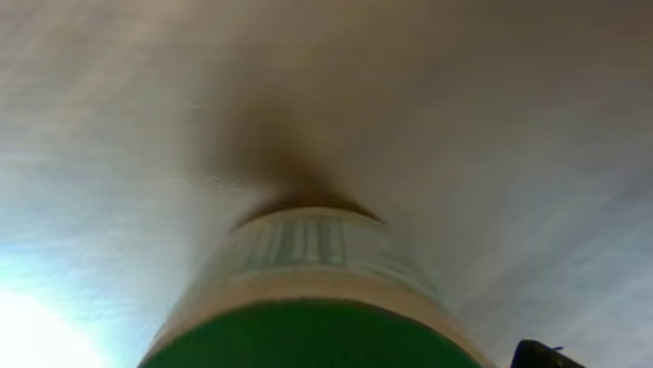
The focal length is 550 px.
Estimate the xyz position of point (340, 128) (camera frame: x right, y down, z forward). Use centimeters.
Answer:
(0.3, -1.4, 13.9)

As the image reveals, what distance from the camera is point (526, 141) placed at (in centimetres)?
14.0

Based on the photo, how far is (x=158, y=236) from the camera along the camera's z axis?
0.143 metres

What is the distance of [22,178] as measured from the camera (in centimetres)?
13.9

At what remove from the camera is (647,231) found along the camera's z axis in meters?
0.145

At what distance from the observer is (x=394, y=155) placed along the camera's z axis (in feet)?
0.460

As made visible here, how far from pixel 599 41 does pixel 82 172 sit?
0.429 ft

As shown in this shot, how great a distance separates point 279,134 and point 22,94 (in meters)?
0.069

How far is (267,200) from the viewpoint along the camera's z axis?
14.1cm

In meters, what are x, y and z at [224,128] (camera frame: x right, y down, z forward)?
(-0.026, -0.014, 0.138)

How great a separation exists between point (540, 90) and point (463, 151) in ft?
0.073

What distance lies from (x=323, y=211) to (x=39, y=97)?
8.0 cm

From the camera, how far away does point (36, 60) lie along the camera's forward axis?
134mm

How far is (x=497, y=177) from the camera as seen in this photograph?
0.142 m

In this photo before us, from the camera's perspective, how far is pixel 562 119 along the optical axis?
0.139m

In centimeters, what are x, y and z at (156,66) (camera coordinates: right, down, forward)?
(-4.3, -3.0, 13.5)

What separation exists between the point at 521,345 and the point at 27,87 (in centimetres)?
12.8

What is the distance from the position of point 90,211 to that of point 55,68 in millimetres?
39
